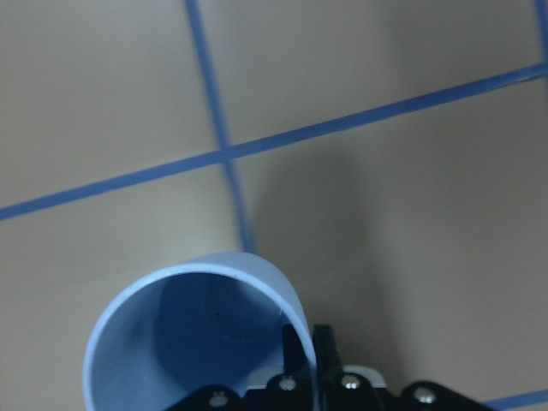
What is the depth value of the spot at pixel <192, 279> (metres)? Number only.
0.232

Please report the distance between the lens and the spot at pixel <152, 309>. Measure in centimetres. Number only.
18.6

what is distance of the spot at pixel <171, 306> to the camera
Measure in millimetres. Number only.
205

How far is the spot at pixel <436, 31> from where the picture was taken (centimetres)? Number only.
28.0

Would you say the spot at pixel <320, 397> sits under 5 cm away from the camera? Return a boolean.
False

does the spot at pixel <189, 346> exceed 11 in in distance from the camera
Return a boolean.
False

